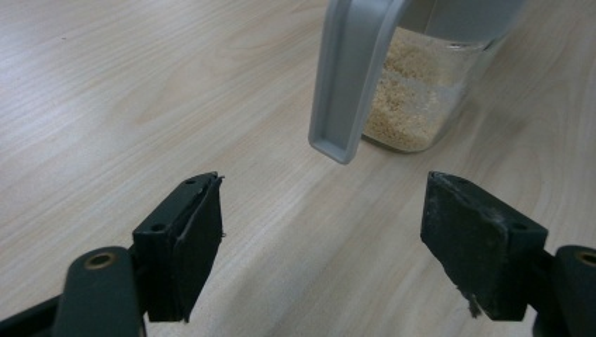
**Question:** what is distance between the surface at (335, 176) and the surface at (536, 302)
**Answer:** 0.103m

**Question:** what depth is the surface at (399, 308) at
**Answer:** 0.122m

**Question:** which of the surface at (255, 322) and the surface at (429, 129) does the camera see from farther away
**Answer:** The surface at (429, 129)

